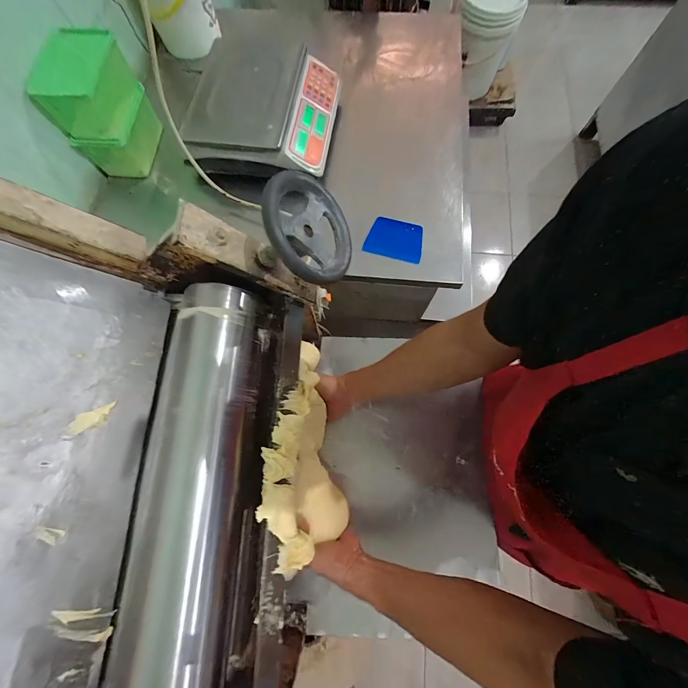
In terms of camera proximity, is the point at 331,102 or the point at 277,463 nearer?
the point at 277,463

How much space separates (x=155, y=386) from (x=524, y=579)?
81.1 cm

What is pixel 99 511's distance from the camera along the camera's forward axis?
1.220 ft

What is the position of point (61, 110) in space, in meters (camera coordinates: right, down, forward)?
(-0.563, -0.465, 0.617)

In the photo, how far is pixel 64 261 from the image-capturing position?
389 millimetres

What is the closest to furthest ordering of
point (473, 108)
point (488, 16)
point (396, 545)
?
point (396, 545), point (488, 16), point (473, 108)

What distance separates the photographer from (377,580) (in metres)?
0.44

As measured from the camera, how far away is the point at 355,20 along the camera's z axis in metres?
1.00

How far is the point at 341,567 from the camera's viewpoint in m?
0.46

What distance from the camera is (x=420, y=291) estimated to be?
2.391 ft

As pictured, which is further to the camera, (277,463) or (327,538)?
(327,538)

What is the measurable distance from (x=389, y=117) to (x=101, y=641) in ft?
4.84

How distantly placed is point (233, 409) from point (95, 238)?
254mm

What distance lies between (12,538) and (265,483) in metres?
0.26

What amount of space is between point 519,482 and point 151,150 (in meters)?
1.06

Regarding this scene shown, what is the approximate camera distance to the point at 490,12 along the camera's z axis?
1.49 m

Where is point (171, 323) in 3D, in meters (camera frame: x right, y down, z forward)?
(-0.261, -0.031, 0.468)

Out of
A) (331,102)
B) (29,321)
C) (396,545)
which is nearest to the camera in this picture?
(29,321)

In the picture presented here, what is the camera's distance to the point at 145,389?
1.398 ft

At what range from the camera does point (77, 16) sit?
0.67m

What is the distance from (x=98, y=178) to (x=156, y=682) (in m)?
0.97

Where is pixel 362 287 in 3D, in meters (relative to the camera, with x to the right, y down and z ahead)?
(0.045, -0.136, 0.746)

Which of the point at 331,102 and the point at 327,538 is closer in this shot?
the point at 327,538
